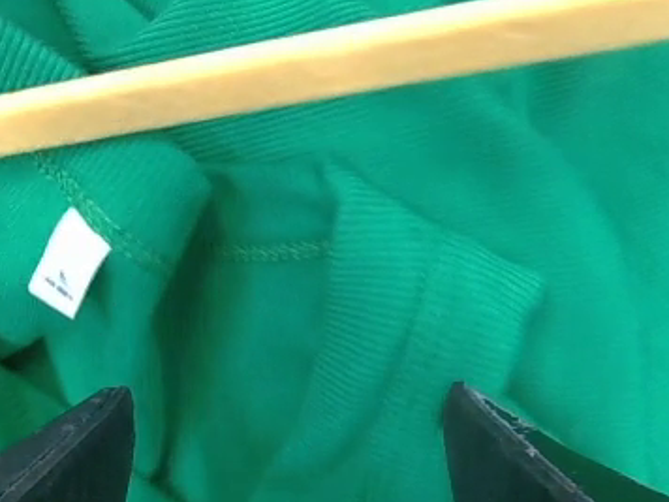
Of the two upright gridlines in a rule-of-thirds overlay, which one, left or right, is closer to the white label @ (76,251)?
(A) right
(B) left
B
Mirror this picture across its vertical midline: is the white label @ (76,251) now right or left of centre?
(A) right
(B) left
A
